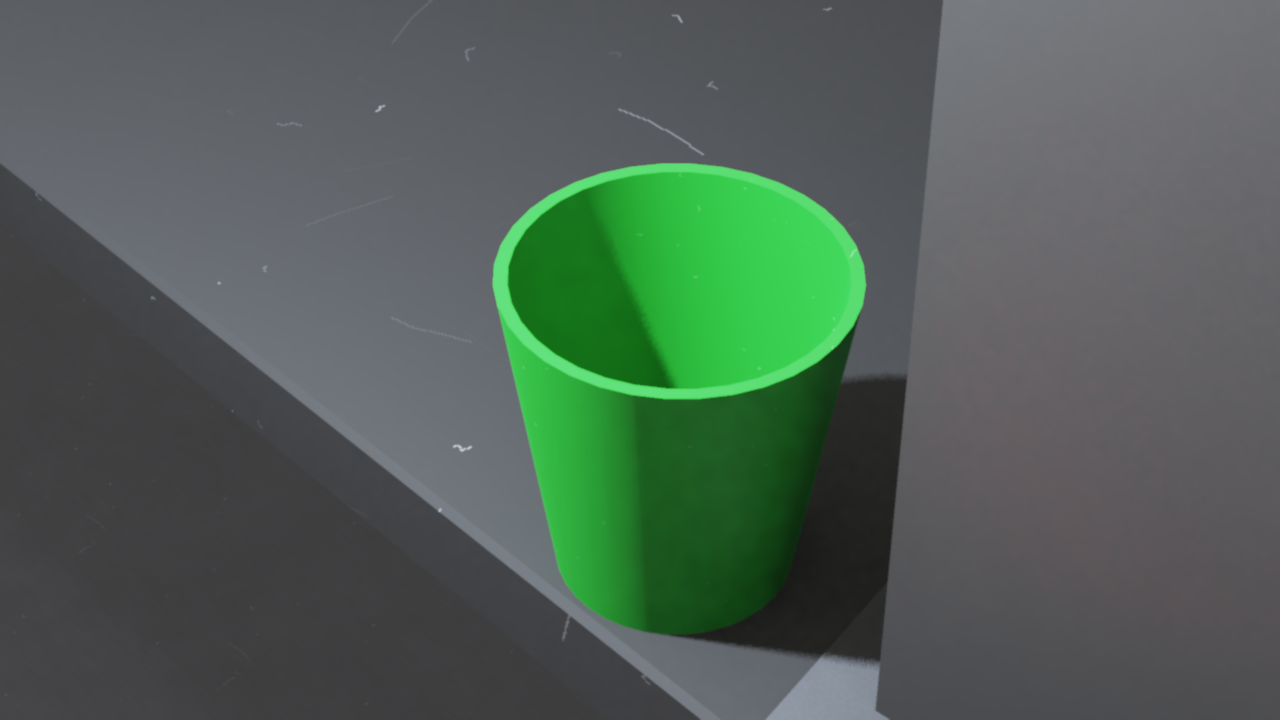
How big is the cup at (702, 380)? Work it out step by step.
True span ≈ 10.5 cm
Edges: (652, 165), (756, 611)
Span in pixels = sqrt((756 - 652)^2 + (611 - 165)^2) = 458 px
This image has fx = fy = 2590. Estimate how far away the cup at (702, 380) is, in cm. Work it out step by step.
Depth = focal length * true span / span in pixels = 2590 * 10.5 / 458 = 59.4 cm
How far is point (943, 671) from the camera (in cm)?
55.2
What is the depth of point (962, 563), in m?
0.529
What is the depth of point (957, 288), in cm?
48.8
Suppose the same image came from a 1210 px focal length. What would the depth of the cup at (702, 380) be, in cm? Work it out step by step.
Depth = focal length * true span / span in pixels = 1210 * 10.5 / 458 = 27.7 cm
